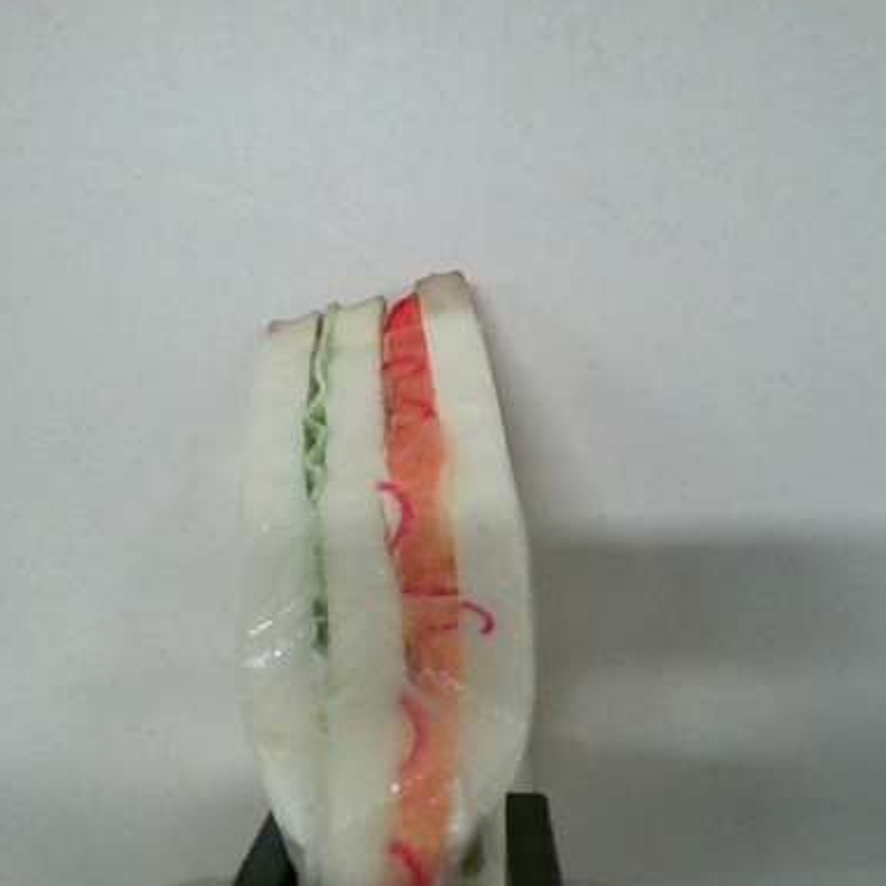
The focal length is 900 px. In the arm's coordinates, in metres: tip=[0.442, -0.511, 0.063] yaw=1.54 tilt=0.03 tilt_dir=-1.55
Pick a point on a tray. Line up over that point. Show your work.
Tray: pixel (849, 280)
Going straight down, the gripper lands at: (416, 838)
Error right in the picture ≈ 0.095 m
Error up in the picture ≈ 0.103 m
Picture right, in the arm's axes = (cos(yaw), sin(yaw)) = (cos(1.54), sin(1.54)) = (0.031, 1.000)
Picture up, in the arm's axes = (-sin(yaw), cos(yaw)) = (-1.000, 0.031)
Move = error right × picture right + error up × picture up = 0.095 × (0.031, 1.000) + 0.103 × (-1.000, 0.031) = (-0.100, 0.098) m
New position = tip + move = (0.442, -0.511) + (-0.100, 0.098) = (0.342, -0.413) m
Distance to move = √((-0.100)² + 0.098²) = 0.140 m
Lined up before the move (within 0.02 m)? 0.140 ≥ 0.02, so no
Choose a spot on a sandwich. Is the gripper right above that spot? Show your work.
Sandwich: pixel (389, 654)
Going straight down, the gripper lands at: (416, 838)
Error right in the picture ≈ -0.002 m
Error up in the picture ≈ 0.038 m
Picture right, in the arm's axes = (cos(yaw), sin(yaw)) = (cos(1.54), sin(1.54)) = (0.031, 1.000)
Picture up, in the arm's axes = (-sin(yaw), cos(yaw)) = (-1.000, 0.031)
Move = error right × picture right + error up × picture up = -0.002 × (0.031, 1.000) + 0.038 × (-1.000, 0.031) = (-0.038, -0.001) m
New position = tip + move = (0.442, -0.511) + (-0.038, -0.001) = (0.404, -0.512) m
Distance to move = √((-0.038)² + (-0.001)²) = 0.038 m
Lined up (within 0.02 m)? 0.038 ≥ 0.02, so no
